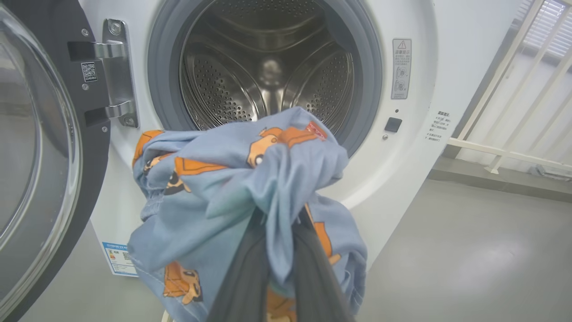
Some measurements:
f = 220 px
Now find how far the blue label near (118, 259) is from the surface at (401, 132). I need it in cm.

61.7 cm

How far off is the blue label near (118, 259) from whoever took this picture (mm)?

458 mm

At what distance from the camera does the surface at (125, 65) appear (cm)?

28.1 cm

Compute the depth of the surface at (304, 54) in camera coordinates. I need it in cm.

59.9 cm

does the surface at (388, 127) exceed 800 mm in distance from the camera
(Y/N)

N

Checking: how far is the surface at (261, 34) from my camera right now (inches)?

21.8 in

